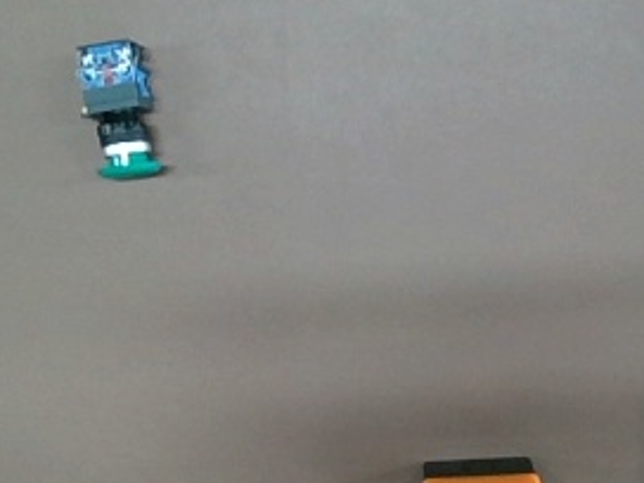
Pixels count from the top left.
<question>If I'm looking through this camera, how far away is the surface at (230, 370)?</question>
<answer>597 mm</answer>
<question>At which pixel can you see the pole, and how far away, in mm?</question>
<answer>no pole in this image</answer>
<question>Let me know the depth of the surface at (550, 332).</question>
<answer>573 mm</answer>
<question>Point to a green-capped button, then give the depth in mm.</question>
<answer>(114, 117), 564 mm</answer>
